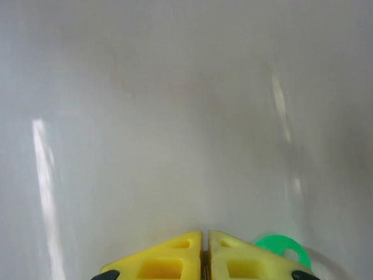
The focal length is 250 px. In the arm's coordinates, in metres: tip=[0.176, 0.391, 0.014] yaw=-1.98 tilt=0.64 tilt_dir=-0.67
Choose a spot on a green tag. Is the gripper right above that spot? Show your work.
Green tag: pixel (284, 248)
Going straight down, the gripper lands at: (205, 242)
Gap right in the image ≈ 0.032 m
Gap up in the image ≈ -0.003 m
Image right, in the arm's axes = (cos(yaw), sin(yaw)) = (cos(-1.98), sin(-1.98)) = (-0.398, -0.917)
Image up, in the arm's axes = (-sin(yaw), cos(yaw)) = (0.917, -0.398)
Move = gap right × image right + gap up × image up = 0.032 × (-0.398, -0.917) + (-0.003) × (0.917, -0.398) = (-0.015, -0.028) m
Target = tip + move = (0.176, 0.391) + (-0.015, -0.028) = (0.161, 0.363) m
Length of the move = √((-0.015)² + (-0.028)²) = 0.032 m
Lined up (within 0.02 m)? 0.032 ≥ 0.02, so no
